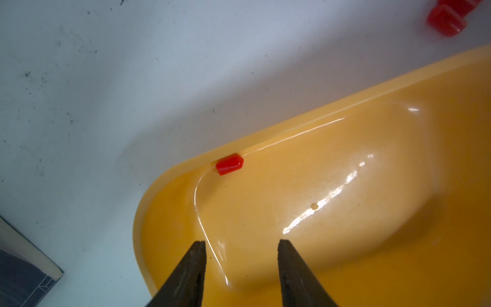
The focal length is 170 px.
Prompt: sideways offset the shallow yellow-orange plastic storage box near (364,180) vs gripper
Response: Right by 4.1 inches

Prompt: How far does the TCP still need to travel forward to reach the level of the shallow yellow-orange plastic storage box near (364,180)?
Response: About 2.3 inches

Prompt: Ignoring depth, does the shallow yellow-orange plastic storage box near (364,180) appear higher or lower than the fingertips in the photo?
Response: Higher

